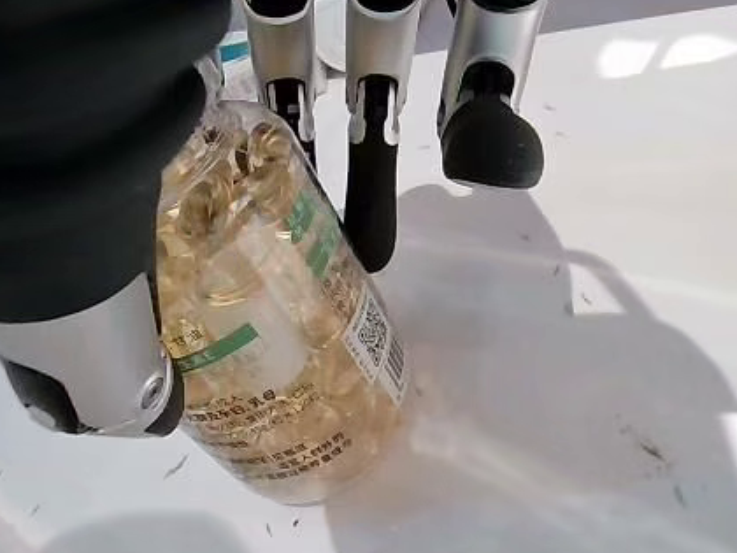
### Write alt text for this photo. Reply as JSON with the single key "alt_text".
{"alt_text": "A black and silver robotic hand around a clear bottle of golden capsules on a sunlit white surface, with shadows falling to the right."}

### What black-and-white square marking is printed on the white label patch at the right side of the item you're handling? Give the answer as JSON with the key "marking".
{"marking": "QR code"}

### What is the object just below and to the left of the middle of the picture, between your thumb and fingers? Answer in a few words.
A clear bottle of golden softgel capsules

### What's the z-distance of the spot at pixel (236, 413) from the camera? No need to be exact. Spell it out.
One hundred four millimetres

